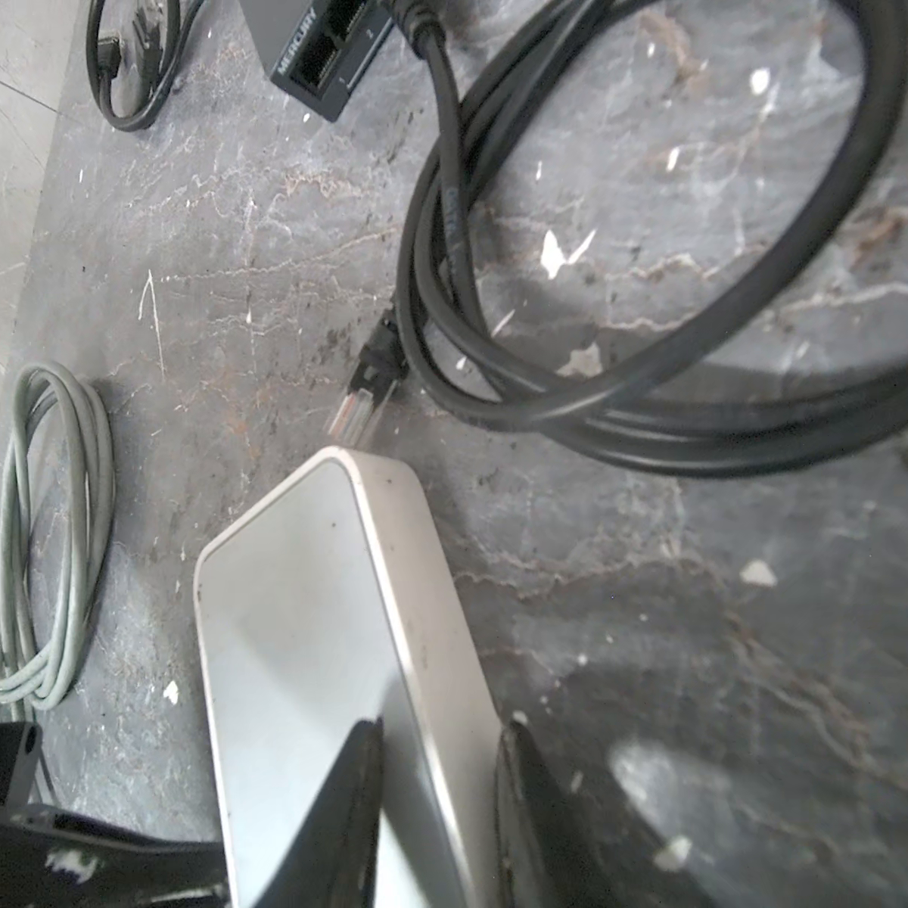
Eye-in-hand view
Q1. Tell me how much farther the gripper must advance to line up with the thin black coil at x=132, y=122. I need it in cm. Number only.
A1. 27.4

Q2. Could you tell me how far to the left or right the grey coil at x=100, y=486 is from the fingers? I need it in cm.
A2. left 17.4

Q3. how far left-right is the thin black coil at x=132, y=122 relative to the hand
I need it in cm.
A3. left 16.9

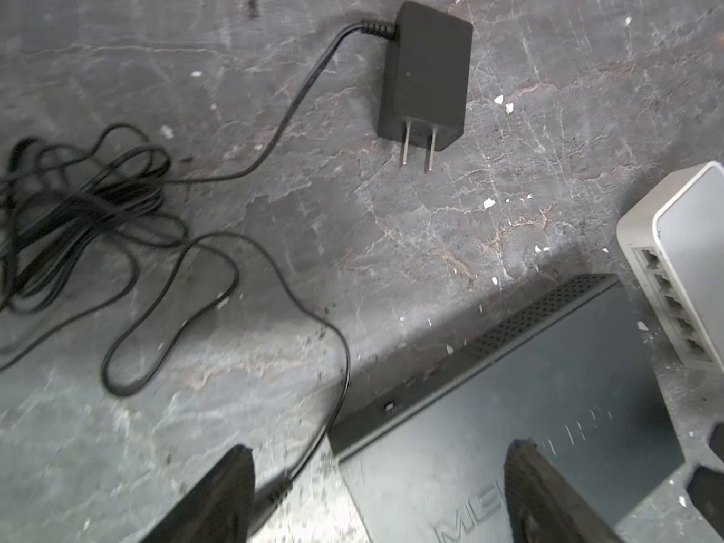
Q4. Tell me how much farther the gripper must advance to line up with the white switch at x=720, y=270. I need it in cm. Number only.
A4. 11.7

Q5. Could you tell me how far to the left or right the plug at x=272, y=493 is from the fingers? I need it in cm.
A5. left 4.5

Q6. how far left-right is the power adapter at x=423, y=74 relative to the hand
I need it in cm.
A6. right 2.1

